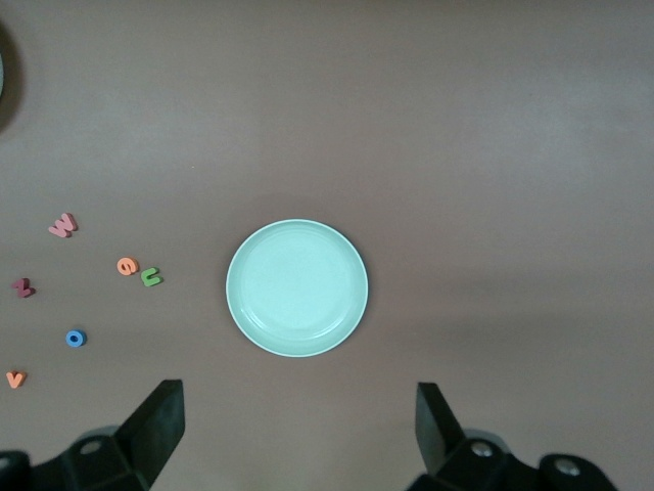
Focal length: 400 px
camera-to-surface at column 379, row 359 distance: 596 mm
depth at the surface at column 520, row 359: 598 mm
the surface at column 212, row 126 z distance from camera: 545 mm
